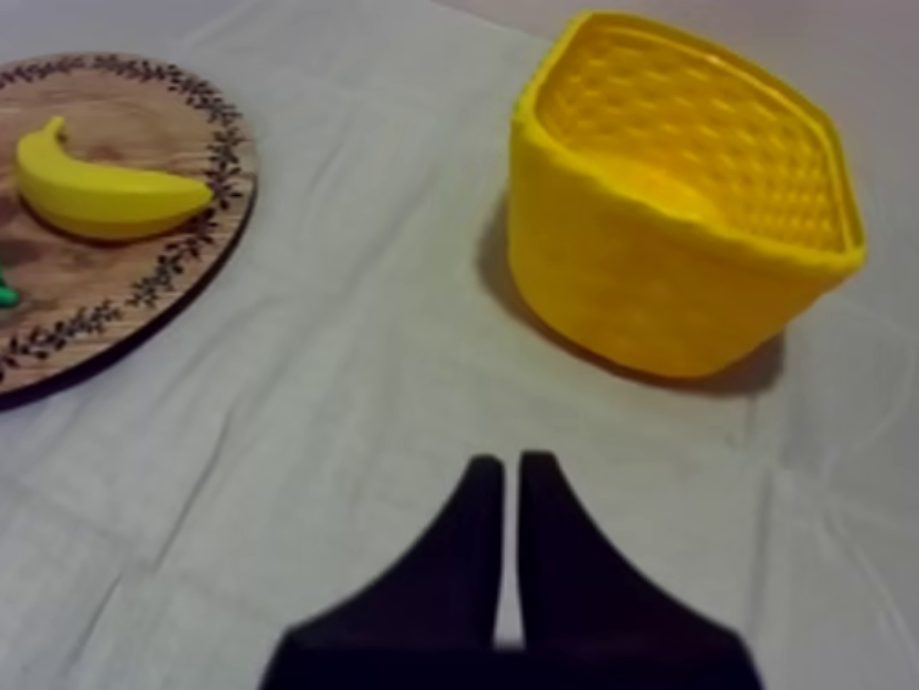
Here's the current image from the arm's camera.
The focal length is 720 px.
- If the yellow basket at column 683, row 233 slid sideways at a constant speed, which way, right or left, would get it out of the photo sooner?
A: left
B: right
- B
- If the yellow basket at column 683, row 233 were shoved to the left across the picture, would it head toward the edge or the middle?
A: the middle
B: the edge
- A
